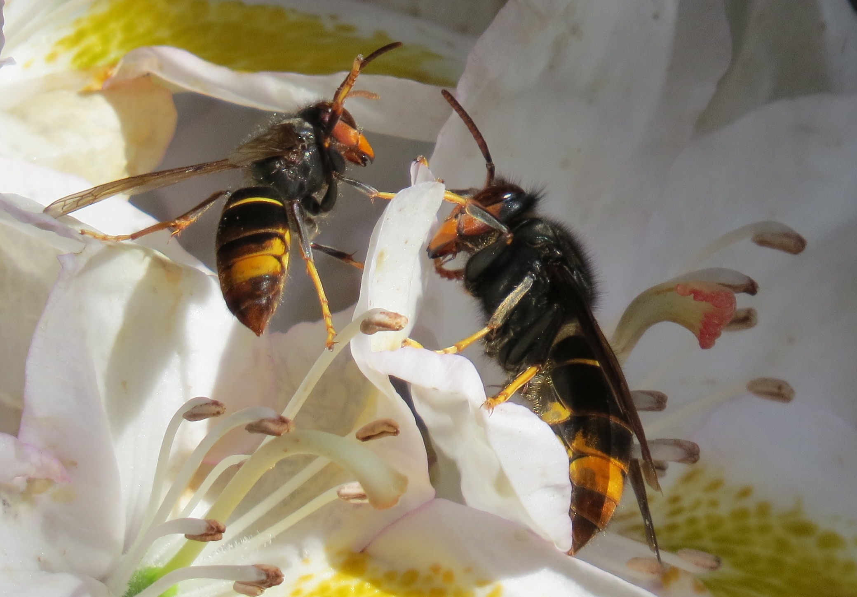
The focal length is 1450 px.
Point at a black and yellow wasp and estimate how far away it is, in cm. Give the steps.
Pixel: (548, 341)
Opposite edges: (445, 91), (657, 553)
Apparent size = √((657 − 445)² + (553 − 91)²) = 508 px
Physical size ≈ 3.3 cm
Distance from the camera = focal length × physical size ÷ apparent size = 1450 × 3.3 ÷ 508 = 9.4 cm
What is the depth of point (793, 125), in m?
0.112
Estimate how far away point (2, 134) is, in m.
0.103
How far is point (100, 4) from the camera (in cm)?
11.3
